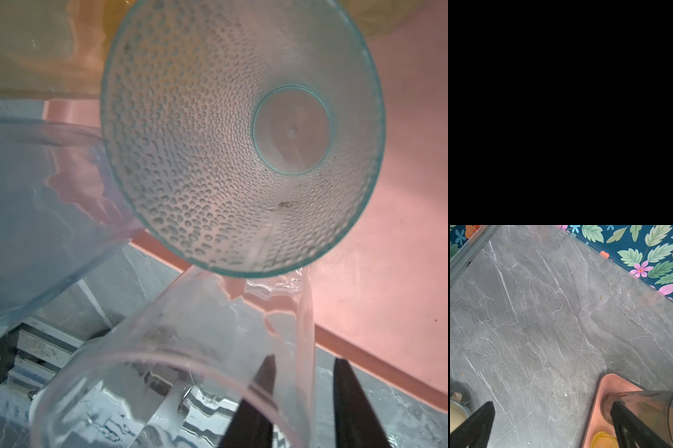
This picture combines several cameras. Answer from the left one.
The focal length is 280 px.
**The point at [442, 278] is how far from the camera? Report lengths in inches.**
6.6in

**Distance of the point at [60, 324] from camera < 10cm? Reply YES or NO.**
NO

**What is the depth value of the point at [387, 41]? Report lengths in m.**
0.143m

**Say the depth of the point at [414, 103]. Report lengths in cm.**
14.6cm

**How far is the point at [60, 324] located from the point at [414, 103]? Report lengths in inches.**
13.1in

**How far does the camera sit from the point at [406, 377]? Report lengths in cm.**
19.7cm

